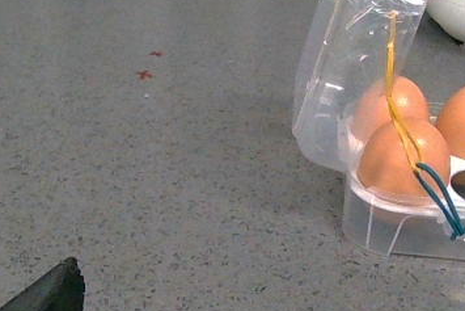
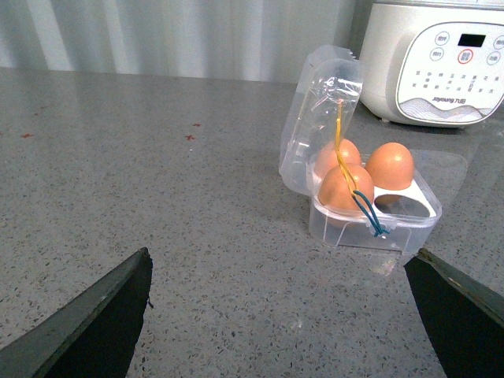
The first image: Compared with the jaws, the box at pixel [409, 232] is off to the right.
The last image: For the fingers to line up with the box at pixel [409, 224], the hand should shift 10.7 cm right.
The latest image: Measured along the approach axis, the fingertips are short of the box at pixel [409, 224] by 10.9 cm.
